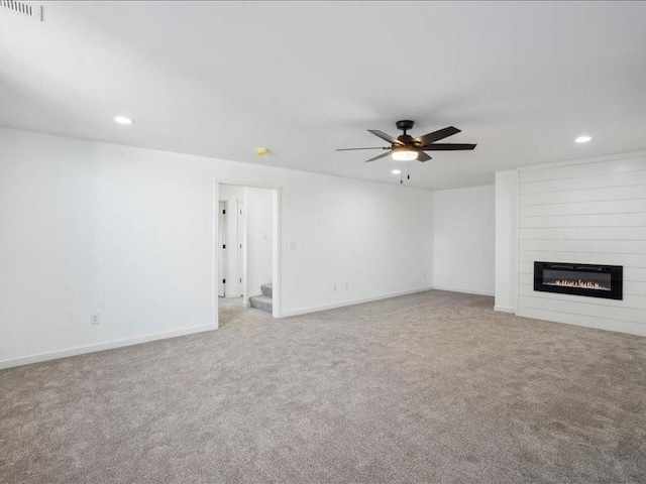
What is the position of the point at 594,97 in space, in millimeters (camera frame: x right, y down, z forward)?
(2232, -1193, 2764)

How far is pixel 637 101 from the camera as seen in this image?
2848 millimetres

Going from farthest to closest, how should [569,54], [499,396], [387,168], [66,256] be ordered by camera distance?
[387,168] → [66,256] → [499,396] → [569,54]

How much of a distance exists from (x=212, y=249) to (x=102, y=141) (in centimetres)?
186

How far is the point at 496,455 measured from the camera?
2.06m

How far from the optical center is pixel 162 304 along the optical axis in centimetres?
441

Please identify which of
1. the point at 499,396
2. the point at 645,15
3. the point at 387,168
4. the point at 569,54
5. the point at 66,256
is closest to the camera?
the point at 645,15

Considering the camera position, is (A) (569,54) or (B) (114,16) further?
(A) (569,54)

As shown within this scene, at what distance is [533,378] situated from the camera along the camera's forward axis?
315 cm

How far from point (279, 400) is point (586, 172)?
5.37 metres

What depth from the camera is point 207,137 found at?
3859 millimetres

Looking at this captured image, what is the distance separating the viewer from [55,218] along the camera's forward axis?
3719mm

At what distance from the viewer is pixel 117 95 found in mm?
2709

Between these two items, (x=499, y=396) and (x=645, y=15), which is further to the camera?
(x=499, y=396)

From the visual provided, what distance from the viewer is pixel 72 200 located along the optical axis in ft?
12.5

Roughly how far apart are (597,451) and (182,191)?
15.8 feet

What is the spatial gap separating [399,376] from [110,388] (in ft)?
8.61

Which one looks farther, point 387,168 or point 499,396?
point 387,168

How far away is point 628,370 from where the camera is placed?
3346 millimetres

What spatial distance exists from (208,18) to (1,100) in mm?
2294

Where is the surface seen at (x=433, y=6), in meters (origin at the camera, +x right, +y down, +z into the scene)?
(0.55, -1.17, 1.67)

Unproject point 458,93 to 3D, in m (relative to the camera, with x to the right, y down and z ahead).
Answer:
(1.08, -1.18, 2.66)

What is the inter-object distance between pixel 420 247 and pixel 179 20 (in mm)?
7172
